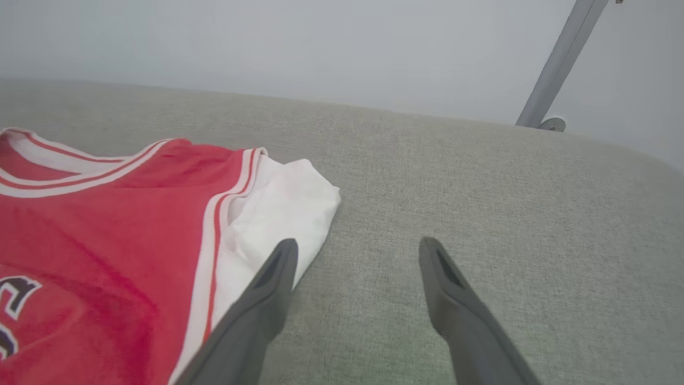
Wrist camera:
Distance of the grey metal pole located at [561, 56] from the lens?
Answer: 42.4 centimetres.
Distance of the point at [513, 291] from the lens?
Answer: 17.7 centimetres.
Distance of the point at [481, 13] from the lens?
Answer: 36.9 centimetres.
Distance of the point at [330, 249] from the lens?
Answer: 19.0 centimetres.
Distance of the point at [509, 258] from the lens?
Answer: 19.2 centimetres.
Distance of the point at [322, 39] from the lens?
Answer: 42.6 centimetres.
